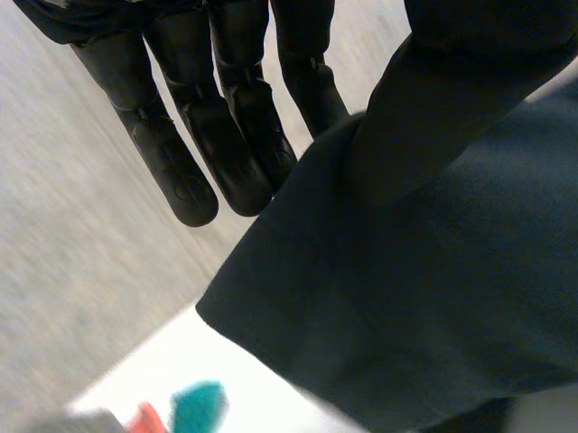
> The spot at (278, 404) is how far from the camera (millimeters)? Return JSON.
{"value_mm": 301}
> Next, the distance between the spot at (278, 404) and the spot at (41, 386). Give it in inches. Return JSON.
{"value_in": 17.2}
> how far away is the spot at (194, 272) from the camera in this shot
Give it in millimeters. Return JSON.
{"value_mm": 644}
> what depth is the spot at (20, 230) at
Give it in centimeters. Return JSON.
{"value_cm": 51.6}
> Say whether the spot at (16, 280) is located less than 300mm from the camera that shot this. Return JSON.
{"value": false}
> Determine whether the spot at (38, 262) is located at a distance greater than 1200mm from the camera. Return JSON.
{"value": false}
